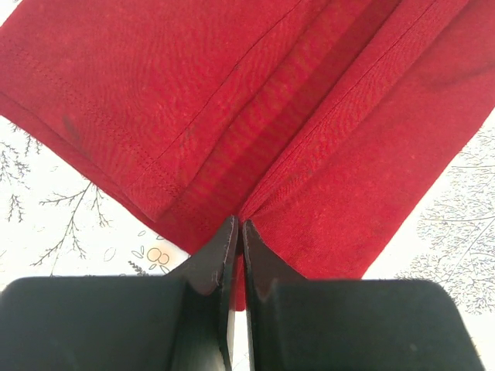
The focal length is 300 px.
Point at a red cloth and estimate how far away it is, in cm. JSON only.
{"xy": [306, 117], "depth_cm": 17.7}
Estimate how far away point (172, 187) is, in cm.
17.0
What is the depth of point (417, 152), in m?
0.180
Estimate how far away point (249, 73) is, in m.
0.169
